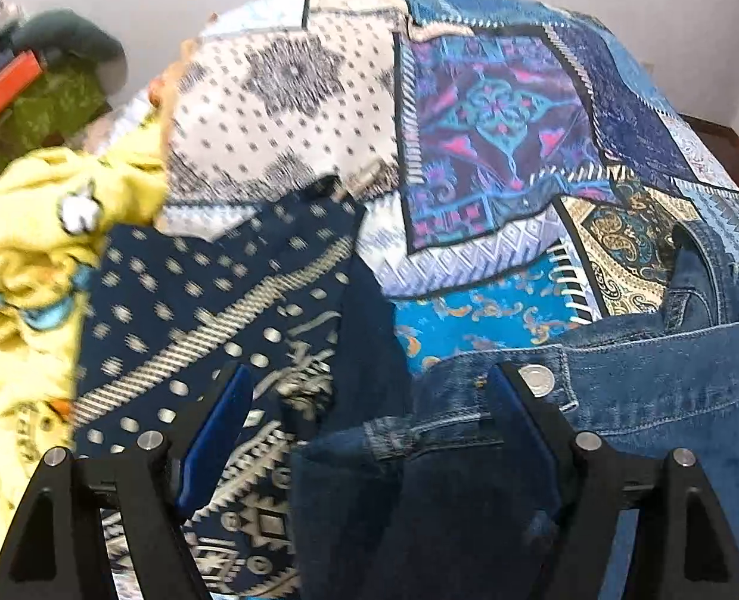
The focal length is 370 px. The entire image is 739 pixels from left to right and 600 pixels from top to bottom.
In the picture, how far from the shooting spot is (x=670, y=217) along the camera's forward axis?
0.830ft

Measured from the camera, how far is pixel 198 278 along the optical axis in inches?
9.40

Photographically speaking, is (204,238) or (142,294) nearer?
(142,294)

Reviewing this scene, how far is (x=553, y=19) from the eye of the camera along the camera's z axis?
355 mm

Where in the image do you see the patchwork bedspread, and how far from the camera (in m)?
(487, 126), 0.295 m

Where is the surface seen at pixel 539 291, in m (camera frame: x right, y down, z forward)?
(0.100, -0.004, 0.200)

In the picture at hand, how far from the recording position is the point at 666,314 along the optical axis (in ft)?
0.49

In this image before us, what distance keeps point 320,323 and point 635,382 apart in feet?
0.57

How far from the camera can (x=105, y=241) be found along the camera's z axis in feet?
0.76

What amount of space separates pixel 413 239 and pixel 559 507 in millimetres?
248

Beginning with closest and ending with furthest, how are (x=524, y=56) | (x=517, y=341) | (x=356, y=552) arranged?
1. (x=356, y=552)
2. (x=517, y=341)
3. (x=524, y=56)

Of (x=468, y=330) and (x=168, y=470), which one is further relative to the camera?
(x=468, y=330)

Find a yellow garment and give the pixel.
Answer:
[40,245]

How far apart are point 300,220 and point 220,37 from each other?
0.826ft

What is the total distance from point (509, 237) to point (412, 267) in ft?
0.25

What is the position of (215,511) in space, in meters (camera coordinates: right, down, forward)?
(-0.086, 0.121, 0.168)

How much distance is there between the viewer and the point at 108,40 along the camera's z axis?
0.80 metres

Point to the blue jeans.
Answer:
(696, 423)

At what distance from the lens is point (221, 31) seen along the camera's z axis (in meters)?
0.31

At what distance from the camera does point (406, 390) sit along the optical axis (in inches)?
7.81
